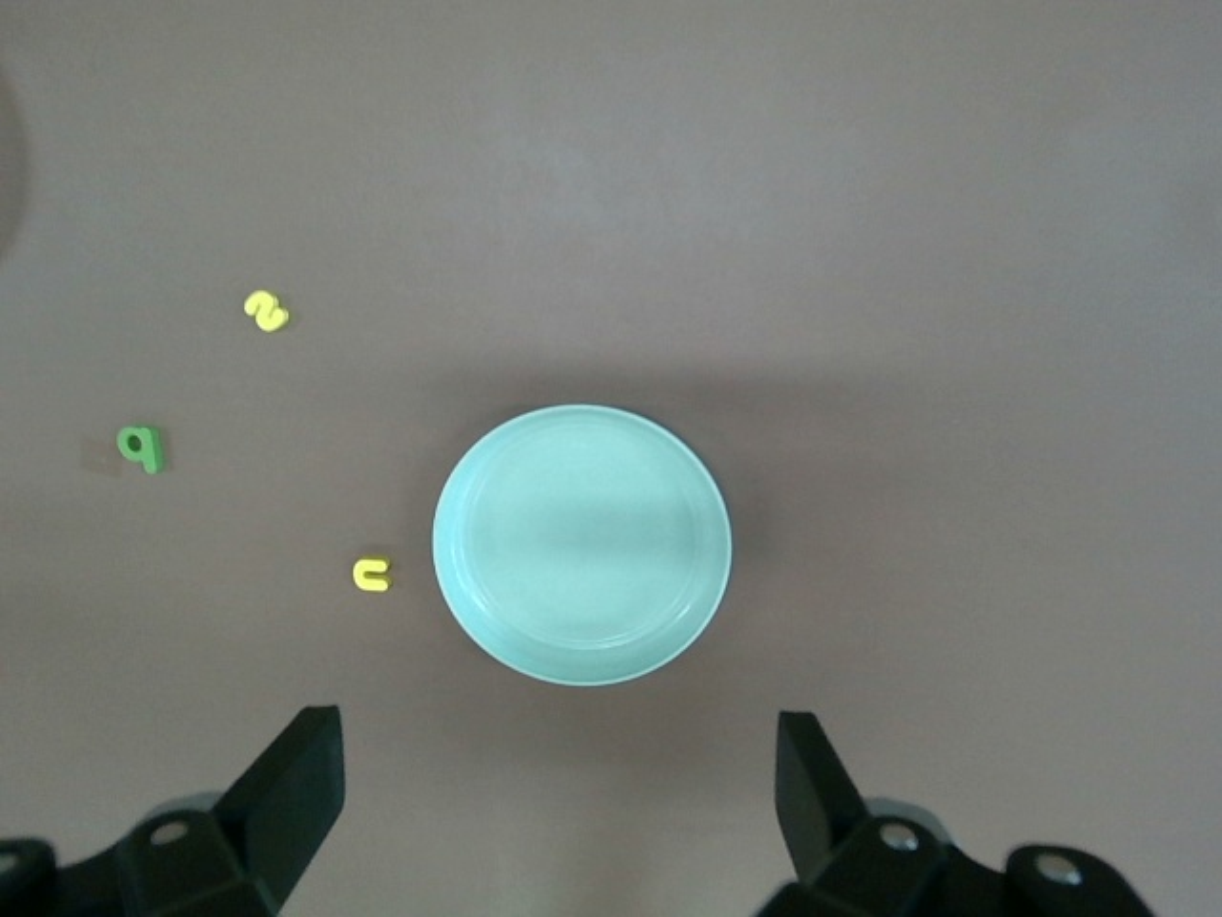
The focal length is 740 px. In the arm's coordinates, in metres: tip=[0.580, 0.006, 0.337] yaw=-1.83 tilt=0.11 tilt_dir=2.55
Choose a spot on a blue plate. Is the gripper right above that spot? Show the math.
Blue plate: at (583, 524)
Spot straight below the gripper: (612, 441)
Error right in the image ≈ -0.020 m
Error up in the image ≈ -0.057 m
Image right, in the arm's axes = (cos(yaw), sin(yaw)) = (cos(-1.83), sin(-1.83)) = (-0.256, -0.967)
Image up, in the arm's axes = (-sin(yaw), cos(yaw)) = (0.967, -0.256)
Move = error right × image right + error up × image up = -0.020 × (-0.256, -0.967) + (-0.057) × (0.967, -0.256) = (-0.050, 0.034) m
New position = tip + move = (0.580, 0.006) + (-0.050, 0.034) = (0.530, 0.040) m
Length of the move = √((-0.050)² + 0.034²) = 0.060 m
Lined up (within 0.02 m)? 0.060 ≥ 0.02, so no
